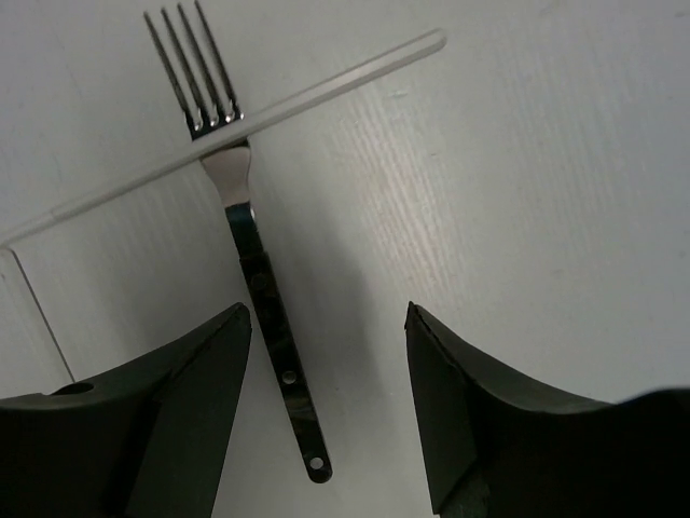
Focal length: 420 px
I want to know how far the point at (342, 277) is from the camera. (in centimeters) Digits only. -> 19.6
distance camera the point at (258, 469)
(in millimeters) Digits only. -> 209
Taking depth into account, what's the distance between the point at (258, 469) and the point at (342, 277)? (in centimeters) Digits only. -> 10.5
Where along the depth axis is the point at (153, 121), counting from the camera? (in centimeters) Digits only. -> 18.1
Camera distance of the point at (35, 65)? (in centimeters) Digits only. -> 17.4
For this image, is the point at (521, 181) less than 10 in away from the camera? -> yes
